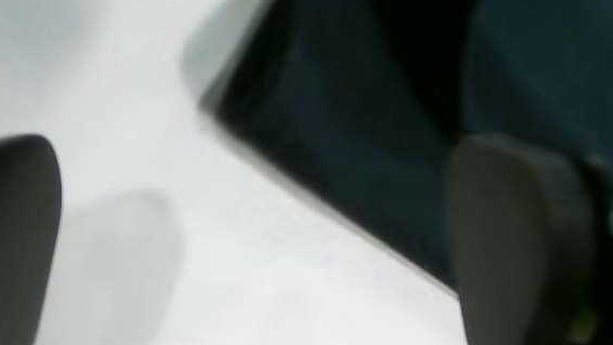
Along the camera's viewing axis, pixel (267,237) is 0.182 metres out.
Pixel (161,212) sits 0.167 metres from the camera.
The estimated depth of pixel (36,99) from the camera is 0.153 metres.
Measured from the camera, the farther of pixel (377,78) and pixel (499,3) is pixel (499,3).
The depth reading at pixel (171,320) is 0.165 metres.
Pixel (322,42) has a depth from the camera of 0.200 metres.
